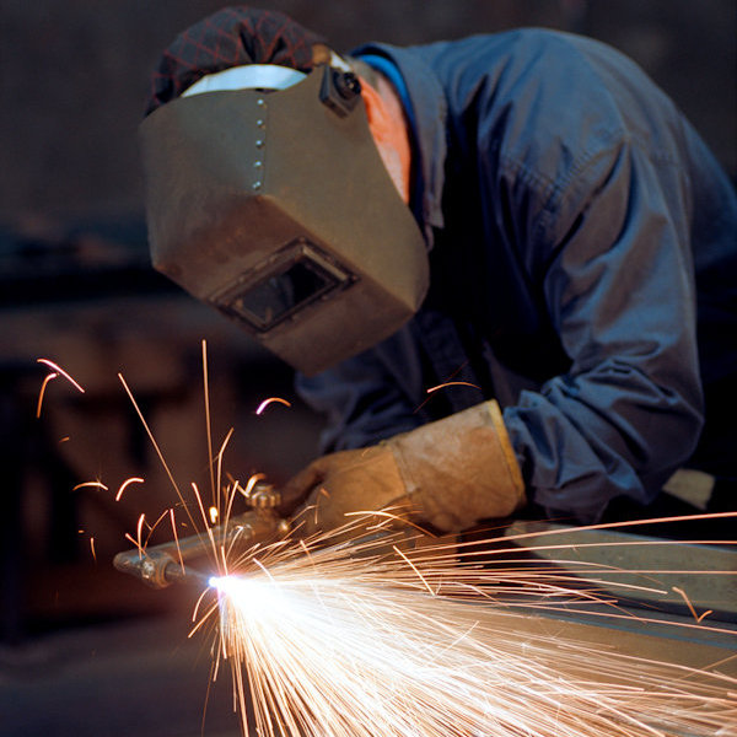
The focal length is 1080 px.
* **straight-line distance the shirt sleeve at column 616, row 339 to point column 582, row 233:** 0.122 m.
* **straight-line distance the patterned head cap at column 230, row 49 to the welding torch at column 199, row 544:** 0.517 m.
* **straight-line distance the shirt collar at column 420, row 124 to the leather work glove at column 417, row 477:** 0.414 m.
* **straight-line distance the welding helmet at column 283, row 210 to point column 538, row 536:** 0.414 m.
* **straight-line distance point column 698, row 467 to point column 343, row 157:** 0.601 m.
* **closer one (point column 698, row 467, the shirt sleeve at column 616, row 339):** The shirt sleeve at column 616, row 339.
